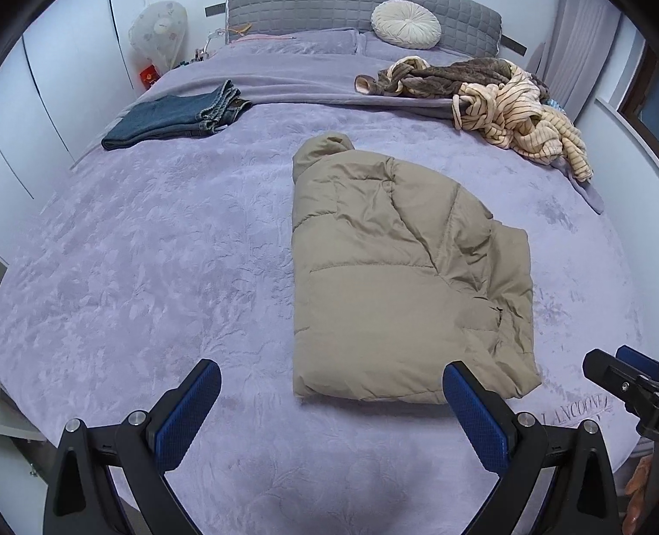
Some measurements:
How far away does the lilac plush blanket near (154, 249) sit from the point where this was shot? Report lengths in millimetres. Leave out the unit.

365

Does pixel (250, 163) or pixel (313, 364) sit farther from the camera?

pixel (250, 163)

camera to pixel (474, 254) distance pls
Report lengths in millimetres. Leave out the unit.

290

